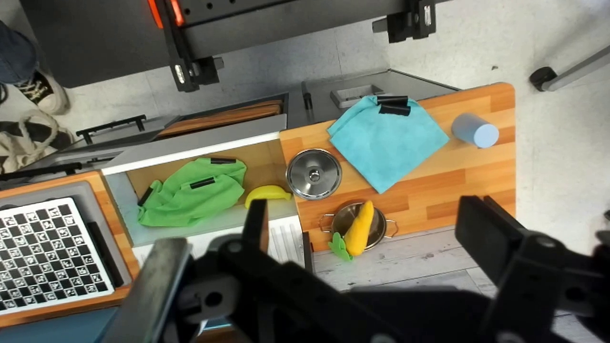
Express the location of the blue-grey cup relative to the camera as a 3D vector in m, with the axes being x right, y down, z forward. (0.268, -0.068, 0.558)
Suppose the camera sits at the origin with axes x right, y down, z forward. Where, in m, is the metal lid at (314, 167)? (0.016, -0.009, 0.619)
